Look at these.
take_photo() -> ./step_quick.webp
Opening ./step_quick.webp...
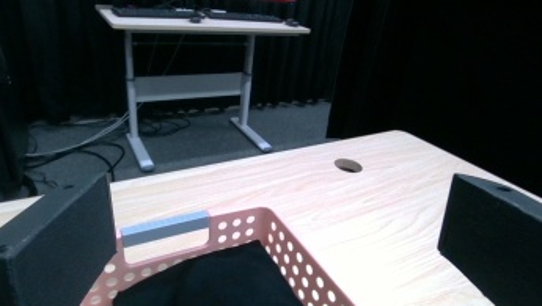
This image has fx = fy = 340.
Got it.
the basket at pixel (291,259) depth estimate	31.5 cm
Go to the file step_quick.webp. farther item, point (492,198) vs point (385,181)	Point (385,181)
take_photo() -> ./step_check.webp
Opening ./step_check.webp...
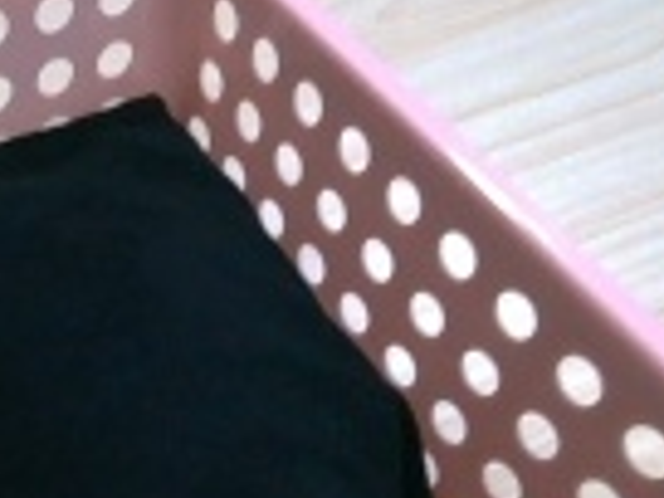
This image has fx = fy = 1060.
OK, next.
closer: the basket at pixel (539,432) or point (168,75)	The basket at pixel (539,432)
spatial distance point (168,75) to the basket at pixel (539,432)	11.9 cm
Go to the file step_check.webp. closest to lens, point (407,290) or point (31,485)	Point (31,485)
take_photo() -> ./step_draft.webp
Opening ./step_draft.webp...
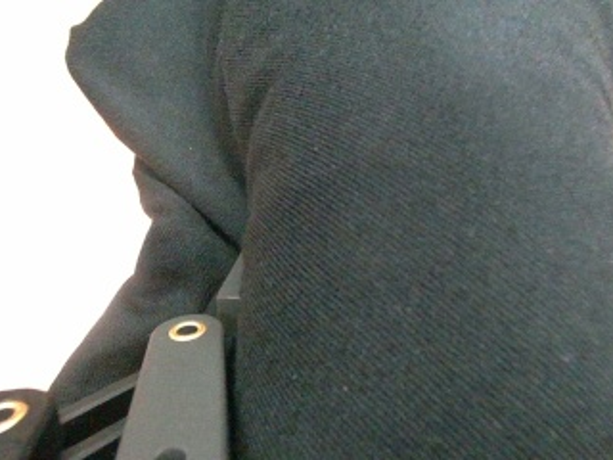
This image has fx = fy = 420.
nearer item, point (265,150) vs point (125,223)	Point (265,150)
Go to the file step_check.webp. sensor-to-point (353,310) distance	22.8 cm
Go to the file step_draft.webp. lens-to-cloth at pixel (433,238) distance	5.2 cm
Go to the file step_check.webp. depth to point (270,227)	23.9 cm
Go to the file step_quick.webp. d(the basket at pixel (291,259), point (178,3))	190.5 cm
